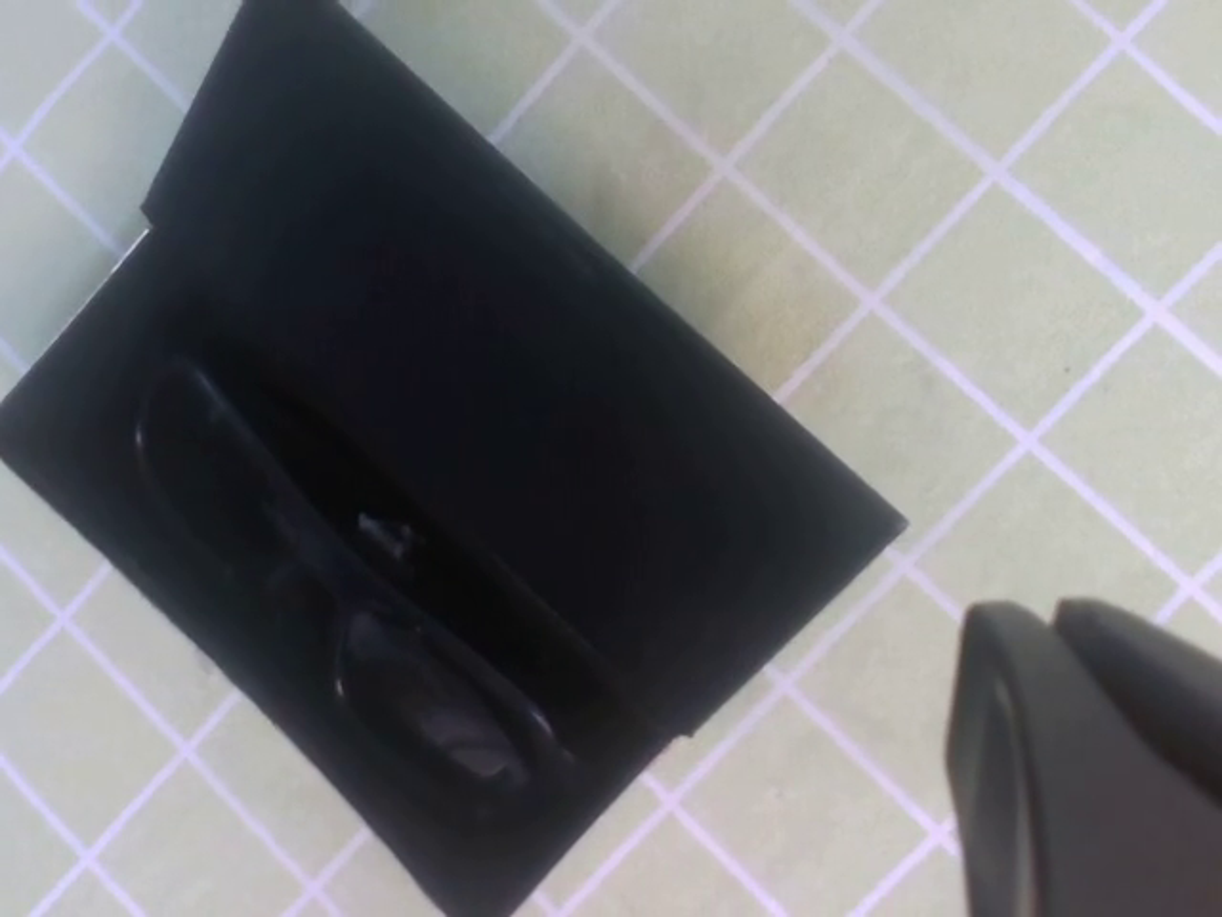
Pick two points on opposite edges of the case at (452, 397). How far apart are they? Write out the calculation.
Physical span ≈ 12.8 cm
Endpoints: (214, 660), (593, 243)
Span in the image = √((593 - 214)² + (660 - 243)²) = 563 px
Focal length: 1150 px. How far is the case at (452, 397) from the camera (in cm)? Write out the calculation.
Distance from the camera = focal length × physical span / span in the image = 1150 × 12.8 / 563 = 26.1 cm
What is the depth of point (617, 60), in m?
0.311
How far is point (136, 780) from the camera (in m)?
0.297
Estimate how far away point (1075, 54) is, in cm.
29.4
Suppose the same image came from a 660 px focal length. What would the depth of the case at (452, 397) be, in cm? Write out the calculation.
Distance from the camera = focal length × physical span / span in the image = 660 × 12.8 / 563 = 15.0 cm
